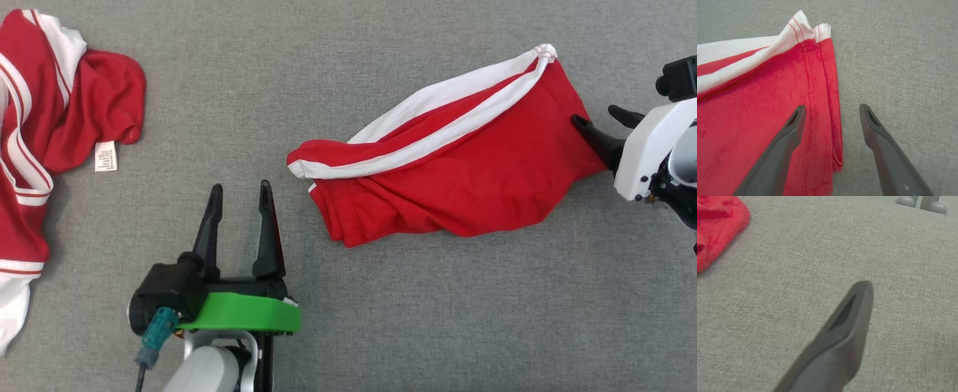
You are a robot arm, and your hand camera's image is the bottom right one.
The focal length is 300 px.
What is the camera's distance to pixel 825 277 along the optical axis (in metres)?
0.237

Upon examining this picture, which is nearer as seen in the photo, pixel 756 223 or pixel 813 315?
pixel 813 315

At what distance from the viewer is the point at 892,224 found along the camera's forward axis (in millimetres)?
301

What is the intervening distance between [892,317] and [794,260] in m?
0.091

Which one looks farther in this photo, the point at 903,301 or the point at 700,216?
the point at 700,216

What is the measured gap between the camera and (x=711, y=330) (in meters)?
0.206

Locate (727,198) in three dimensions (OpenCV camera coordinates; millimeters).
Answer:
(-81, -81, 283)

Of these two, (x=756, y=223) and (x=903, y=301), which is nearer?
(x=903, y=301)

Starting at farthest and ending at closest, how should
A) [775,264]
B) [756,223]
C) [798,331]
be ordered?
[756,223] → [775,264] → [798,331]

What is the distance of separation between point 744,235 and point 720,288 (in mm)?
62

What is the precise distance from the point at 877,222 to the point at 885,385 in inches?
7.10

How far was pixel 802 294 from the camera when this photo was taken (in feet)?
0.742

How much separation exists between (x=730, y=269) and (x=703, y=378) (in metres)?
0.085

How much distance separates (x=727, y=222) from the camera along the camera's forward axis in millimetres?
266

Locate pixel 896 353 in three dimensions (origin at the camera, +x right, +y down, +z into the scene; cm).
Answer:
(4.3, 3.8, 18.9)

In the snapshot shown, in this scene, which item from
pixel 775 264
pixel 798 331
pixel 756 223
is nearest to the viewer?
pixel 798 331

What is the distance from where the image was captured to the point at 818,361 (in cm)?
7.4

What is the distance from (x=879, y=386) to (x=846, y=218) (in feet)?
0.599

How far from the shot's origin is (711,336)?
204 mm

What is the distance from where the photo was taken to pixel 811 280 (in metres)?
0.235

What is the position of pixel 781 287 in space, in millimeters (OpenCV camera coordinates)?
(-31, -5, 230)

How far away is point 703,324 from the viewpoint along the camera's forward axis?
21.0 cm

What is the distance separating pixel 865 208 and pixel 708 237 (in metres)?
0.150
